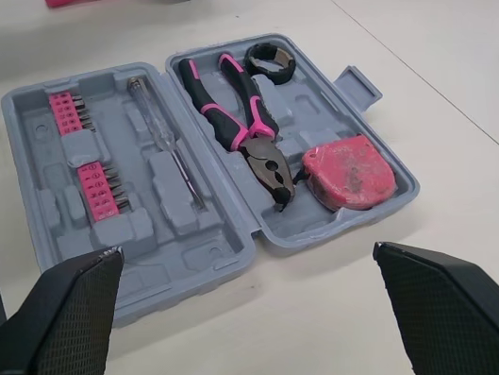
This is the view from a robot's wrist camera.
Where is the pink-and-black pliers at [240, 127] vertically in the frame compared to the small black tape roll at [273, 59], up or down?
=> Down
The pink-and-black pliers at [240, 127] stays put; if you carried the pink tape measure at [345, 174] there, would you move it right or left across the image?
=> Left
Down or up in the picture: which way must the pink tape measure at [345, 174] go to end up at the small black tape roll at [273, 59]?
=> Up
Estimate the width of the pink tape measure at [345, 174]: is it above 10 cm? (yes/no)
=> No
